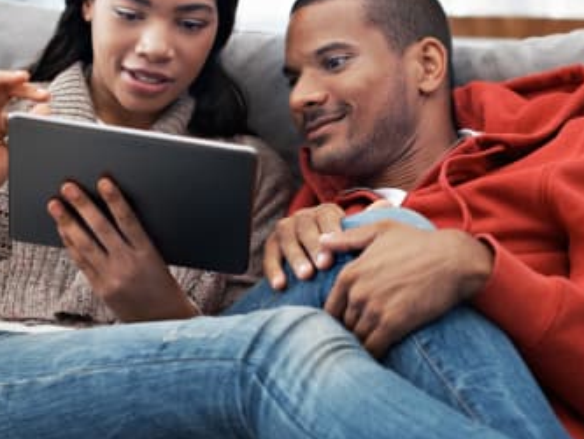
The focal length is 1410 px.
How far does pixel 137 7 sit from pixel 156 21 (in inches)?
1.2

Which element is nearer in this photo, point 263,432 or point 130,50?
point 263,432

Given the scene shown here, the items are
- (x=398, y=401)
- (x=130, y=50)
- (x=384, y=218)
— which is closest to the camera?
(x=398, y=401)

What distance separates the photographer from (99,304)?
5.53ft

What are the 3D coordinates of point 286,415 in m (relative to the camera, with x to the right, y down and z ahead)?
(0.00, 0.18, 1.28)

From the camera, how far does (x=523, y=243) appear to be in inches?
64.9

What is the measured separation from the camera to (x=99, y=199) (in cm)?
152

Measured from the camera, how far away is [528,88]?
184cm

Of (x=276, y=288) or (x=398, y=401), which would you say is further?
(x=276, y=288)

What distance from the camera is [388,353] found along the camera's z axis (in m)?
1.41

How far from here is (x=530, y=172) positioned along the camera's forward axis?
64.3 inches

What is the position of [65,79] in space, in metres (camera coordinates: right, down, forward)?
(-0.30, -0.18, 1.85)

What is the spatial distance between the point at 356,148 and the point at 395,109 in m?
0.07

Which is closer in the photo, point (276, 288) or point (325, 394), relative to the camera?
point (325, 394)

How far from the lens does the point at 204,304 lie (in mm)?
1737

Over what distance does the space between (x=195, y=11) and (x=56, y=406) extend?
617 mm

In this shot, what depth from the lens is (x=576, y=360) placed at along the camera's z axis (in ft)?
4.73

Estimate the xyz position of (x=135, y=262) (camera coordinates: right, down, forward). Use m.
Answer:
(-0.17, 0.05, 1.53)

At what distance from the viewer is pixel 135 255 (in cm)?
152

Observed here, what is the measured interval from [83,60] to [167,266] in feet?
1.42

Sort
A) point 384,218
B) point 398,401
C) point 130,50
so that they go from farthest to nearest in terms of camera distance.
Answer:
point 130,50 → point 384,218 → point 398,401

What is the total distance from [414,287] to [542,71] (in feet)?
2.01

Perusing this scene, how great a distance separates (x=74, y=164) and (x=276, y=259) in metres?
0.26
